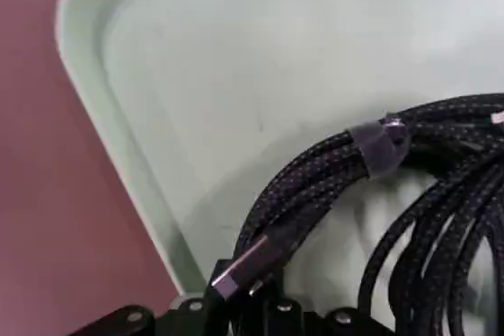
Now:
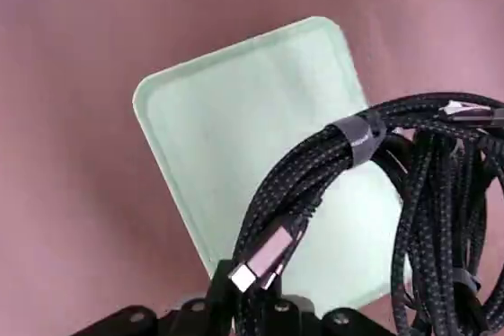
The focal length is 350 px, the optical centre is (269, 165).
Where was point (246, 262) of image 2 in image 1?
moved
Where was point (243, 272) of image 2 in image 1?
moved
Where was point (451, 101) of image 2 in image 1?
moved
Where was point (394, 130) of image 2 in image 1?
moved
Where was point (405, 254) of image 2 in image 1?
moved
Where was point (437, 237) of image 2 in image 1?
moved
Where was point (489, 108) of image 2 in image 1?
moved
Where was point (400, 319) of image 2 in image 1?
moved
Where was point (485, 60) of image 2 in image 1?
out of view
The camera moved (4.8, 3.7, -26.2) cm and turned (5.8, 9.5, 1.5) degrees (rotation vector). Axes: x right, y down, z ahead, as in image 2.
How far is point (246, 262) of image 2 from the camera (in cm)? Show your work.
In image 1: it moved, so can't triangulate
Depth by eye: about 13.5 cm
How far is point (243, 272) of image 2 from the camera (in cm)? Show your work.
In image 1: it moved, so can't triangulate
Depth by eye: about 13.4 cm
